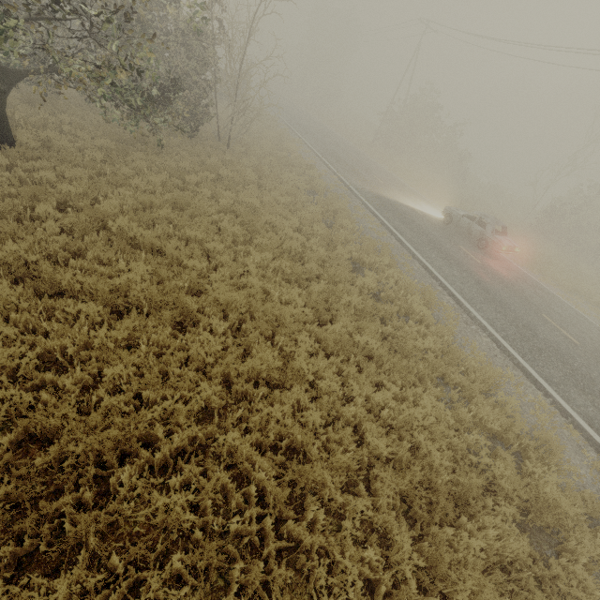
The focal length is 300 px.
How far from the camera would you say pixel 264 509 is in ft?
13.7

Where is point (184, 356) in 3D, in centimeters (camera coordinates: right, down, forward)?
(-207, 101, 535)

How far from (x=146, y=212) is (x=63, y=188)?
2029mm

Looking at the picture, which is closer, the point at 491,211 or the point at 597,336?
the point at 597,336

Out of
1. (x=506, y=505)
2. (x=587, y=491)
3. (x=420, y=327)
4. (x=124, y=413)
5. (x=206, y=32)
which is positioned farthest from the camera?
(x=206, y=32)

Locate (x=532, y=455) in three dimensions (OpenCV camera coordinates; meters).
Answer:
(4.51, 3.00, 5.81)

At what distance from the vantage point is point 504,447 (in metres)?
6.13

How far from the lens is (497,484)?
16.9 ft

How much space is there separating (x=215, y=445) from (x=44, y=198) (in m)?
7.77

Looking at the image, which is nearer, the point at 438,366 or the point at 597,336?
the point at 438,366

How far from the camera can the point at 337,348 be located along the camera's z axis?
6.68 metres

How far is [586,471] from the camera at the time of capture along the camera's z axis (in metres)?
6.31

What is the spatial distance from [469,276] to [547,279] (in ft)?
23.1

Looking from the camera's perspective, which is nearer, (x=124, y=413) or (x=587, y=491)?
(x=124, y=413)

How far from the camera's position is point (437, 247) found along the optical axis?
13.8 m

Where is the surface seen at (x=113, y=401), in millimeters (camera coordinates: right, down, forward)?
(-2578, 1409, 4156)

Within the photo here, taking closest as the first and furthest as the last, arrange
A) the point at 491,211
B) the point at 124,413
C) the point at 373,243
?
the point at 124,413
the point at 373,243
the point at 491,211

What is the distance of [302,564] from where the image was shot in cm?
372

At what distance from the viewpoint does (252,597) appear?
137 inches

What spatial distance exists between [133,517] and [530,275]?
727 inches

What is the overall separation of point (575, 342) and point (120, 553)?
13547mm

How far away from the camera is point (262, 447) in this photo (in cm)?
482

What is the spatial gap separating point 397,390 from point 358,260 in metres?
5.51
